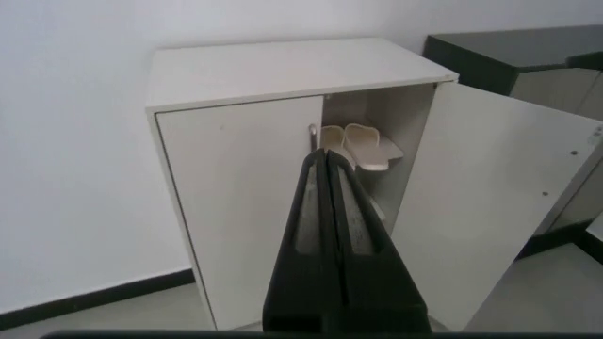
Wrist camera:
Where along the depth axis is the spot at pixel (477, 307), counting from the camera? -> About 75.0 centimeters
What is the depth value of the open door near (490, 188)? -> About 59.8 centimeters
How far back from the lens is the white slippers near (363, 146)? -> About 72.1 centimeters
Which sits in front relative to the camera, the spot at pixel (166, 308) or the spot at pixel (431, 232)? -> The spot at pixel (431, 232)
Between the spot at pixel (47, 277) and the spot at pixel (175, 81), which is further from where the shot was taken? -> The spot at pixel (47, 277)
